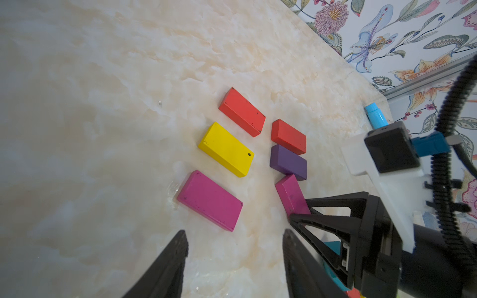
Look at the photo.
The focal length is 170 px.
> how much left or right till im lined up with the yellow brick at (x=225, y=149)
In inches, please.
0.4 inches to the left, roughly.
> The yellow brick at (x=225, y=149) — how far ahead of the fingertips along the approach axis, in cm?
Around 9.6 centimetres forward.
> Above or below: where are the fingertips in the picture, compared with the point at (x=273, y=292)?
The fingertips appear above the point at (x=273, y=292) in the picture.
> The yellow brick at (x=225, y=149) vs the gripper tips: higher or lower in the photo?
In the photo, the yellow brick at (x=225, y=149) appears higher than the gripper tips.
